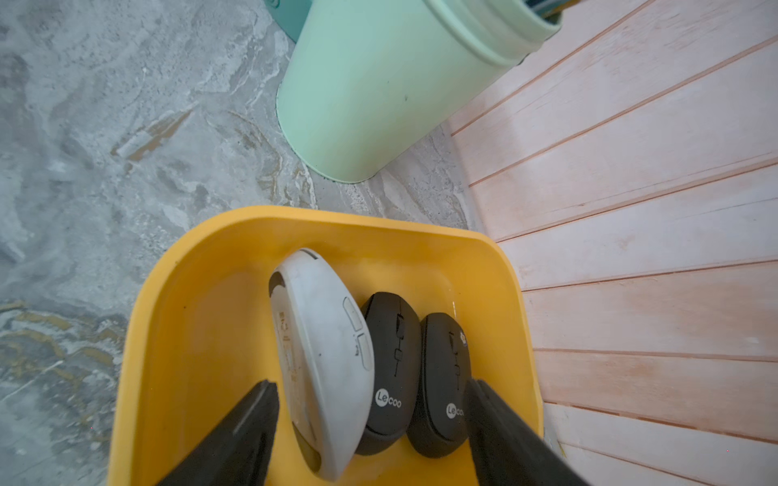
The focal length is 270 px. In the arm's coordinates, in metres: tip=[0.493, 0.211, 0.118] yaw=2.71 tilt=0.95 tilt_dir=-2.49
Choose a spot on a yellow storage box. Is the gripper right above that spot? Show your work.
Yellow storage box: at (168, 320)
Going straight down, the gripper lands at: (330, 382)
Offset right in the picture: about -0.066 m
Offset up in the picture: about 0.024 m
Picture right, in the arm's axes = (cos(yaw), sin(yaw)) = (cos(2.71), sin(2.71)) = (-0.908, 0.418)
Picture up, in the arm's axes = (-sin(yaw), cos(yaw)) = (-0.418, -0.908)
Move = offset right * picture right + offset up * picture up = -0.066 * (-0.908, 0.418) + 0.024 * (-0.418, -0.908) = (0.050, -0.049) m
Target = tip + move = (0.493, 0.211) + (0.050, -0.049) = (0.543, 0.162) m
Distance to move = sqrt(0.050^2 + (-0.049)^2) = 0.070 m
Lined up (within 0.02 m)? 0.070 >= 0.02, so no
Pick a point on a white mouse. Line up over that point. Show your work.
White mouse: at (320, 358)
Going straight down, the gripper lands at: (330, 382)
Offset right in the picture: about -0.006 m
Offset up in the picture: about 0.010 m
Picture right, in the arm's axes = (cos(yaw), sin(yaw)) = (cos(2.71), sin(2.71)) = (-0.908, 0.418)
Picture up, in the arm's axes = (-sin(yaw), cos(yaw)) = (-0.418, -0.908)
Move = offset right * picture right + offset up * picture up = -0.006 * (-0.908, 0.418) + 0.010 * (-0.418, -0.908) = (0.001, -0.012) m
Target = tip + move = (0.493, 0.211) + (0.001, -0.012) = (0.494, 0.199) m
Distance to move = sqrt(0.001^2 + (-0.012)^2) = 0.012 m
Lined up already (within 0.02 m)? 0.012 < 0.02, so yes
